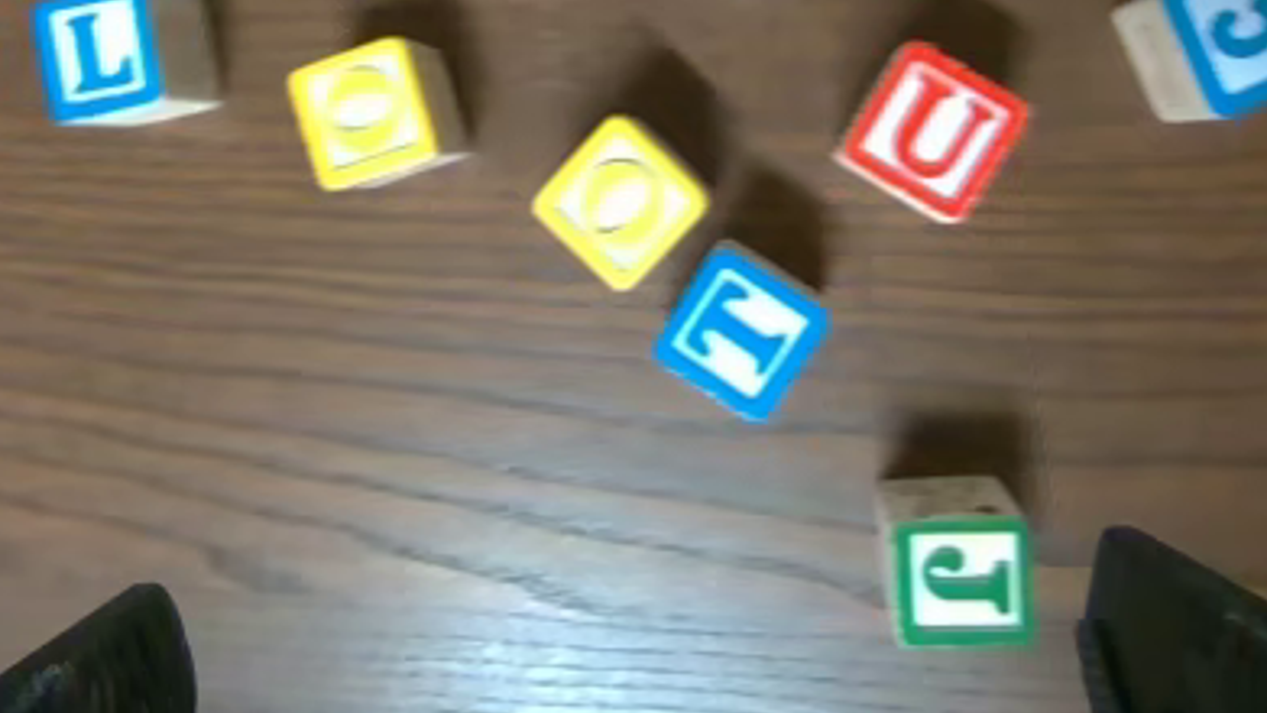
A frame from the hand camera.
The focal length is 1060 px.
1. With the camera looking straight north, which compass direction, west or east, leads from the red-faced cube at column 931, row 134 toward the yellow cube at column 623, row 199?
west
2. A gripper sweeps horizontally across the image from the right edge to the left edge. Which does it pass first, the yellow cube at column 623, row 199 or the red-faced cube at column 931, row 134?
the red-faced cube
